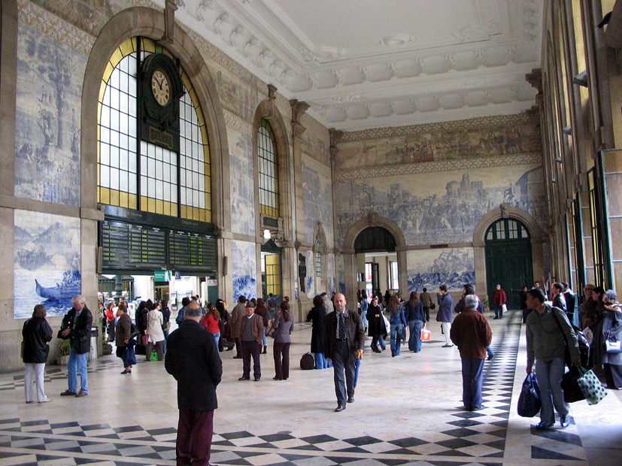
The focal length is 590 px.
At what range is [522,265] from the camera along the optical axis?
2953cm

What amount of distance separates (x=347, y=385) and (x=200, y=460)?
315 centimetres

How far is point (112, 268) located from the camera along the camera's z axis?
14.6 meters

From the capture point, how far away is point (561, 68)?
15.1m

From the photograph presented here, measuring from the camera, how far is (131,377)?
10.8m

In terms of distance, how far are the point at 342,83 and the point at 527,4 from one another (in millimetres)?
8820

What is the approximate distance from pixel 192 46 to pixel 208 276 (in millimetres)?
7427

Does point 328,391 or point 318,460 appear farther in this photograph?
point 328,391

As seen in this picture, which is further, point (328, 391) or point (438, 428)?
point (328, 391)

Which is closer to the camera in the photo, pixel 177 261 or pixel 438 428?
pixel 438 428

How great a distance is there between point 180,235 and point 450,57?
14.0 m

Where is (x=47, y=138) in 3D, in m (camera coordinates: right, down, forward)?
(-5.76, -2.06, 12.88)

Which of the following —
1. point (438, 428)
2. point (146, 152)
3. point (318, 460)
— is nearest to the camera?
point (318, 460)

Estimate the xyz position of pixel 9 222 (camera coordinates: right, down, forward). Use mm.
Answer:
(-6001, -202, 11750)

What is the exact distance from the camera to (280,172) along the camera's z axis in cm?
2614

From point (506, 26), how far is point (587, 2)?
14406 mm

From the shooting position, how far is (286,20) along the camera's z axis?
2127 centimetres

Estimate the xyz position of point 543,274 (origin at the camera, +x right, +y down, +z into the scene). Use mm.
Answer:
(11469, 2060, 29141)

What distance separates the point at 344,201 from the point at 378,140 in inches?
148

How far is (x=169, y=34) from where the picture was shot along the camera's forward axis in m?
17.4

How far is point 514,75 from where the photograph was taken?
25656mm

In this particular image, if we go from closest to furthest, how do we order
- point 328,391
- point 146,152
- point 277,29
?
point 328,391 < point 146,152 < point 277,29

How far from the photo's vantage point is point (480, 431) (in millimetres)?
6270
